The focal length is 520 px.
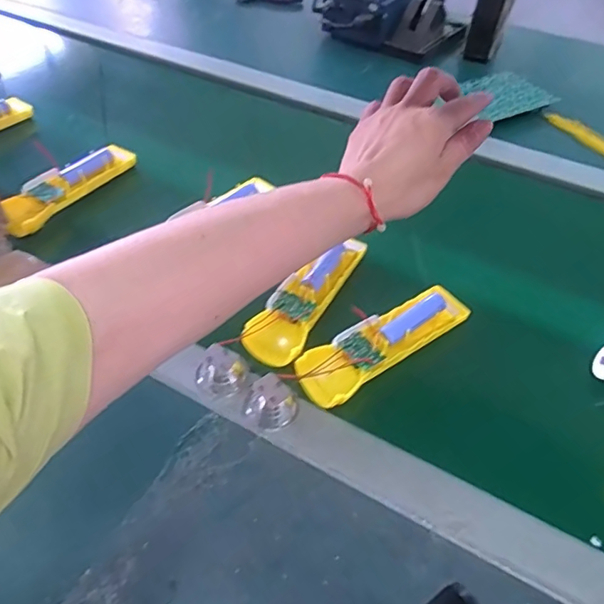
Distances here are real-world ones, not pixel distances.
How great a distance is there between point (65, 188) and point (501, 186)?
469 millimetres

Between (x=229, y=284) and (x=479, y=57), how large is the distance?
0.709 metres

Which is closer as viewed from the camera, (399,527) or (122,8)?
(399,527)

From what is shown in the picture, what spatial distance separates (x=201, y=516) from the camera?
0.367m

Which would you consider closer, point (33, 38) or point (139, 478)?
point (139, 478)

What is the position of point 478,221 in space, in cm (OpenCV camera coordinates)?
(18.3, -8.3, 54.3)

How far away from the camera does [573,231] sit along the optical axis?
53.7 cm

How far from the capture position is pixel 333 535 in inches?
14.06

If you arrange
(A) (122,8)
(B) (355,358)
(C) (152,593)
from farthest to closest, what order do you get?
(A) (122,8) → (B) (355,358) → (C) (152,593)

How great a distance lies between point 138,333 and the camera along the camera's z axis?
0.843ft

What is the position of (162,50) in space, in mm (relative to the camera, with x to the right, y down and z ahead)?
(-217, -390, 808)

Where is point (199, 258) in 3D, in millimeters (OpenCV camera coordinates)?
(-53, -22, 269)

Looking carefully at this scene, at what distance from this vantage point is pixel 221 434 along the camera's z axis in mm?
405

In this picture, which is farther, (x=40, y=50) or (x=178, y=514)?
(x=40, y=50)

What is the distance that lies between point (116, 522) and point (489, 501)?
0.867 ft

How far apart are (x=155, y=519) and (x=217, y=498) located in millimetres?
45

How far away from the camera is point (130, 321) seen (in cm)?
25.1

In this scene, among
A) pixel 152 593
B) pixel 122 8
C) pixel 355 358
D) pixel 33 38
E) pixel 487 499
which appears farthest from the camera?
pixel 33 38

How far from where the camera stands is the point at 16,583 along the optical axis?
0.345 meters

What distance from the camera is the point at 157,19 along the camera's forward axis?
91.8cm

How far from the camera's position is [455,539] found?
1.161 feet

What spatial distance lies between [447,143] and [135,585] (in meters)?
0.361

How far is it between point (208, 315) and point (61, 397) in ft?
0.275
